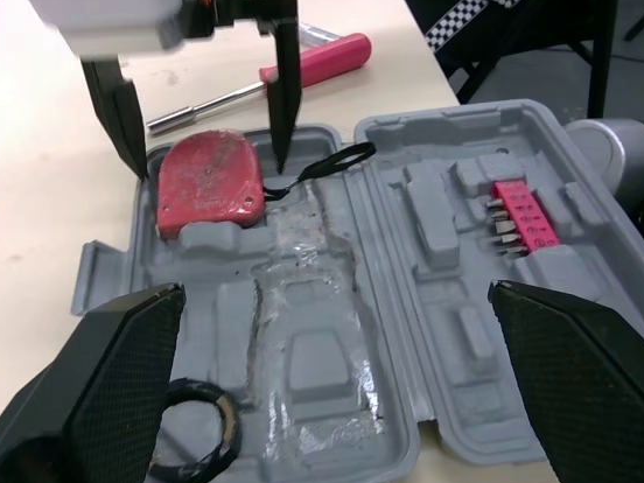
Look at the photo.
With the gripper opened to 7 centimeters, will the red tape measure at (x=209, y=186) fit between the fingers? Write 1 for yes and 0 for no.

1

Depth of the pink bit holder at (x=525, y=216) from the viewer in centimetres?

Approx. 23.2 centimeters.

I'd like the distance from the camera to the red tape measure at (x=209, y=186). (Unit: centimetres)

Approx. 26.0 centimeters.

